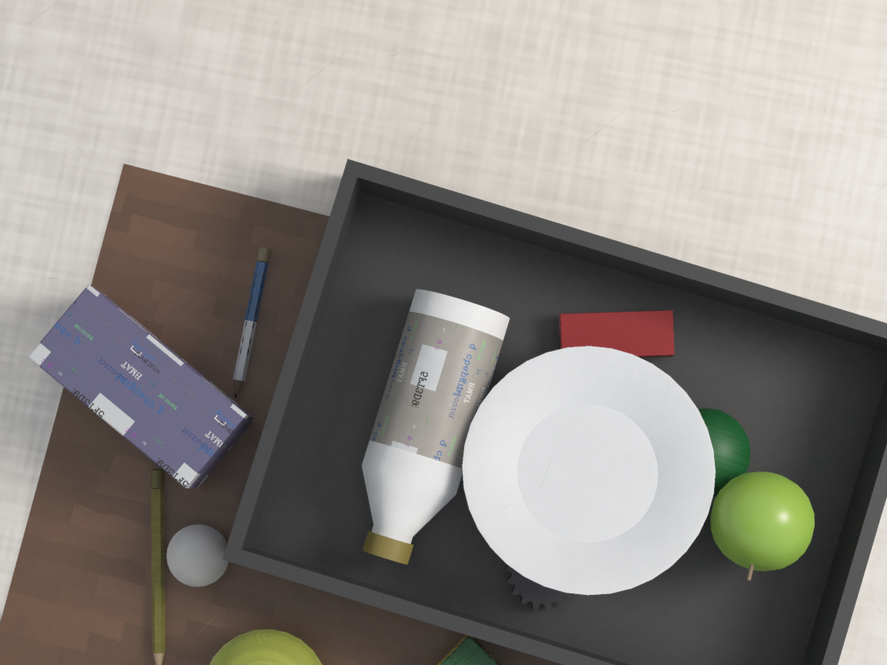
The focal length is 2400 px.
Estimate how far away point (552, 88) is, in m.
1.573
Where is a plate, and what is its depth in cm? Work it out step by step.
Pixel: (588, 470)
Edges: (499, 381), (677, 558)
Apparent size = √((677 - 499)² + (558 - 381)²) = 251 px
Real size ≈ 15.6 cm
Depth = focal length · real size / apparent size = 2400 · 15.6 / 251 = 149.2 cm
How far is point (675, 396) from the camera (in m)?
1.503
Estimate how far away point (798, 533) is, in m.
1.469
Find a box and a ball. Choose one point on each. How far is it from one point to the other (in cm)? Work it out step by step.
Box: pixel (141, 388), depth ≈ 148.3 cm
Ball: pixel (197, 555), depth ≈ 151.0 cm
Offset across the image ≈ 11.1 cm
Depth offset = 151.0 - 148.3 = 2.7 cm
Distance = √(offset across the image² + depth offset²) = √(11.1² + 2.7²) = 11.4 cm
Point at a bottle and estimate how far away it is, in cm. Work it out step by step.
Pixel: (427, 416)
Edges: (384, 557), (463, 300)
Apparent size = √((463 - 384)² + (557 - 300)²) = 269 px
Real size ≈ 16.8 cm
Depth = focal length · real size / apparent size = 2400 · 16.8 / 269 = 149.9 cm
